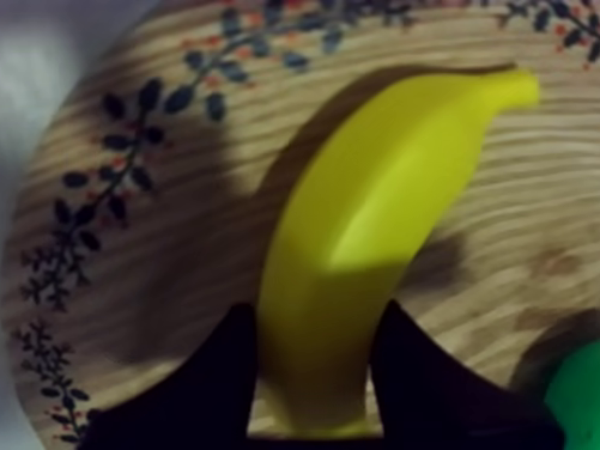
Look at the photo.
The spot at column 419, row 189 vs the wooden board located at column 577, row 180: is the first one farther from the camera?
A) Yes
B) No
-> B) No
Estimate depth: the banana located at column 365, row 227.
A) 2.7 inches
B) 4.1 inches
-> B) 4.1 inches
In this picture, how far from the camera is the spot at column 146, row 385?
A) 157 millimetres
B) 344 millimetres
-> A) 157 millimetres
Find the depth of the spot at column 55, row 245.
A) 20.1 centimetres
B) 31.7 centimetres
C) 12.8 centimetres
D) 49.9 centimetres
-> C) 12.8 centimetres
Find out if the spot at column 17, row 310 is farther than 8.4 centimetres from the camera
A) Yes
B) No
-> A) Yes
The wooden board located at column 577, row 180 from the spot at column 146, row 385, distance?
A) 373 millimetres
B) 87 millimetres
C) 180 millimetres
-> C) 180 millimetres
